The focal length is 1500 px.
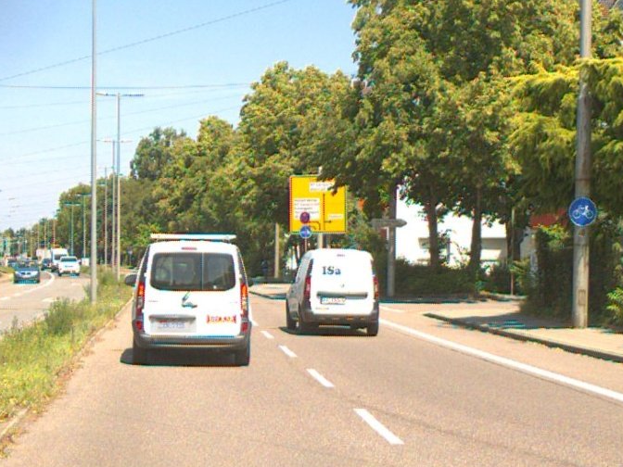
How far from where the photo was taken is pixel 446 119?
58210mm

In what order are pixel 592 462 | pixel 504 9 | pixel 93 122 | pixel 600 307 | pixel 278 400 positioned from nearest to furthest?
1. pixel 592 462
2. pixel 278 400
3. pixel 600 307
4. pixel 93 122
5. pixel 504 9

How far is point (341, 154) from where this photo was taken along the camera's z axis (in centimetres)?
6184

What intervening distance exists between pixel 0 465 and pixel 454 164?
48738 mm

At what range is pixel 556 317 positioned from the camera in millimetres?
37172

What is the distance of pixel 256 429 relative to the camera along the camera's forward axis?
45.1ft

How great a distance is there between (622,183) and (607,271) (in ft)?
6.24

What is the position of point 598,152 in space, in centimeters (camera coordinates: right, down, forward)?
(631, -170, 3352)

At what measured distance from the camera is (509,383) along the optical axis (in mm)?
19950

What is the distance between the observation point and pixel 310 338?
3054 cm

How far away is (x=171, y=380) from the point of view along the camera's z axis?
19205 millimetres

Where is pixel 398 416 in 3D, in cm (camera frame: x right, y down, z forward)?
(86, 174, 1502)

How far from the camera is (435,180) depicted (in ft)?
200

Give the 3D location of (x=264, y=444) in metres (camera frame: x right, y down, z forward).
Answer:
(-0.40, 1.71, 12.70)

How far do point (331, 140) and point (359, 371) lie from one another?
1526 inches

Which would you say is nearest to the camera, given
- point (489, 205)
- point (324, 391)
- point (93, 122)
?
point (324, 391)

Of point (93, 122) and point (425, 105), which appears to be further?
point (425, 105)

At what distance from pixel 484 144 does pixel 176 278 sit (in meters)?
38.5

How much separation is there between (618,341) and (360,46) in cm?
3302

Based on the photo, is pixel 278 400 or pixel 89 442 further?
pixel 278 400

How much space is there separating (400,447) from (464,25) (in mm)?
48995

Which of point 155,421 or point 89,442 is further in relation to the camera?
point 155,421

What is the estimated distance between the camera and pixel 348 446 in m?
12.7
